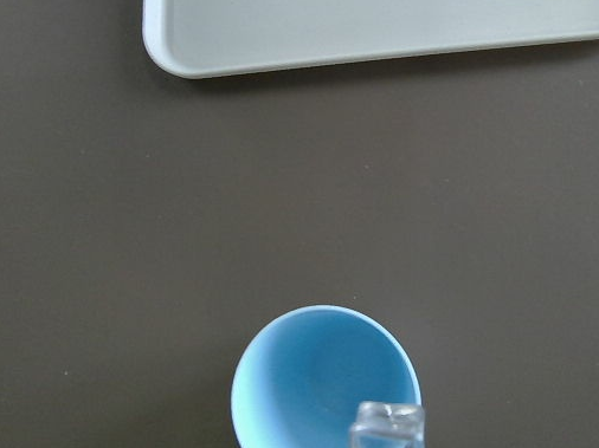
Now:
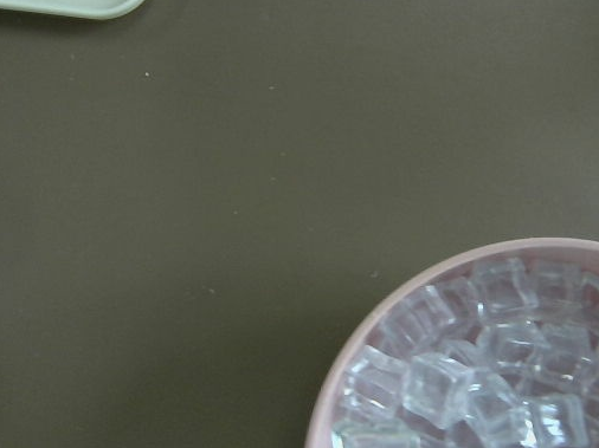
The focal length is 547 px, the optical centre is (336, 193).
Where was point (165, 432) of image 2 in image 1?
out of view
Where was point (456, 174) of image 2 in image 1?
out of view
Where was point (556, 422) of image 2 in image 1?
out of view
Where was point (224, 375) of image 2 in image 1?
out of view
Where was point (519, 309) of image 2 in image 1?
out of view
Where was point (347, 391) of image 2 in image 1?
out of view
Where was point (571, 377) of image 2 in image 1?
out of view
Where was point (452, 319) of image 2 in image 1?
out of view
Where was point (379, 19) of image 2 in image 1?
out of view
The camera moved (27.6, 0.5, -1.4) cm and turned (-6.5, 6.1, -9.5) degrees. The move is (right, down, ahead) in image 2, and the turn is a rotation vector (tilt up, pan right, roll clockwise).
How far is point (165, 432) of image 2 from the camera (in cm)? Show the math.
Same point in image 1: out of view, so can't triangulate
Depth ≈ 31.2 cm
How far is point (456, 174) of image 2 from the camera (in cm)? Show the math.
Same point in image 1: out of view, so can't triangulate
Depth ≈ 31.7 cm
